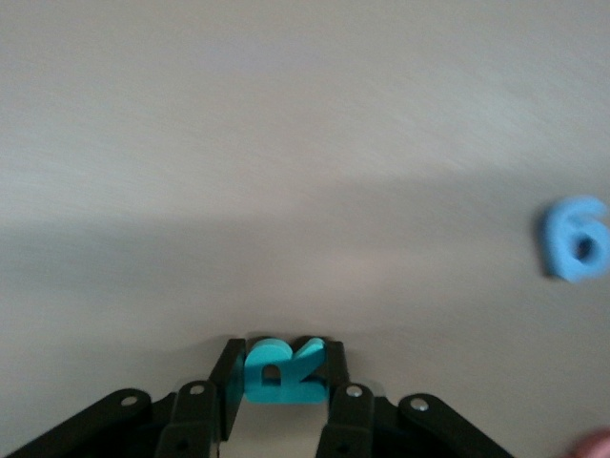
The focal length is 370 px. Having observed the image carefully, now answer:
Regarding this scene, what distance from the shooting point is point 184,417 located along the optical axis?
3.90 inches

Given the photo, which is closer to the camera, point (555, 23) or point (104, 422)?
point (104, 422)

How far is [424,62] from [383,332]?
0.380 ft

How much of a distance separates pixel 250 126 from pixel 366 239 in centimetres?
6.9

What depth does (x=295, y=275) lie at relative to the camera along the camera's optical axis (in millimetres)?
161

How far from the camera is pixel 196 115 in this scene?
15.3 cm

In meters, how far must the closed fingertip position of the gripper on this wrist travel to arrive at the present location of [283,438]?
0.033

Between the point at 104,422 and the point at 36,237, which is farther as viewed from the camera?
the point at 36,237

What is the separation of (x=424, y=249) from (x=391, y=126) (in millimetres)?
54

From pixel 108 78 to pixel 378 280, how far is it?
14.2cm

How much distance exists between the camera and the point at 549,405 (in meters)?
0.167

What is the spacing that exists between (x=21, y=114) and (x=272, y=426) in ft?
0.569

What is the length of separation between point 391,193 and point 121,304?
12.7cm

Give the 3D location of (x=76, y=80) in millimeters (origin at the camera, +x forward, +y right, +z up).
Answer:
(152, -96, 63)

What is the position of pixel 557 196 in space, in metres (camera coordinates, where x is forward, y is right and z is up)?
(0.157, 0.107, 0.016)

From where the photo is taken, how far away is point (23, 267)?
0.160m

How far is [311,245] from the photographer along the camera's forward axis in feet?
0.523

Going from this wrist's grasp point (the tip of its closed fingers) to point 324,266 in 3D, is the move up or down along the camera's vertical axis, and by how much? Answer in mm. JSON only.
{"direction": "up", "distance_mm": 48}

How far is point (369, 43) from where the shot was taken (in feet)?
0.493

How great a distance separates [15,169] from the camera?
0.156m

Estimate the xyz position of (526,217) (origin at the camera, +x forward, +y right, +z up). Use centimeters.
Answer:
(15.8, 9.4, 0.7)

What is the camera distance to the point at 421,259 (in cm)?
16.0

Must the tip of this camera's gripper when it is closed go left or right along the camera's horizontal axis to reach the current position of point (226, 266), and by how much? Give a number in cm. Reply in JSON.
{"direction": "left", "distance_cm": 2.5}

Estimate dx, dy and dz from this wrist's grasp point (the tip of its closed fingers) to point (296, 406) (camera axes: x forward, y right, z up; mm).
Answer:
(3, 5, -17)

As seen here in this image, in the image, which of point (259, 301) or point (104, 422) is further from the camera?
point (259, 301)
